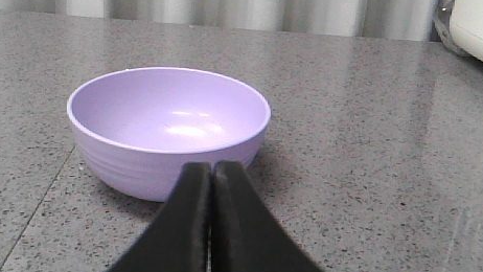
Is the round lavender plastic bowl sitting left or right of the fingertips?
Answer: left
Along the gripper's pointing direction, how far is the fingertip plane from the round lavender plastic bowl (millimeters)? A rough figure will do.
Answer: 255 mm
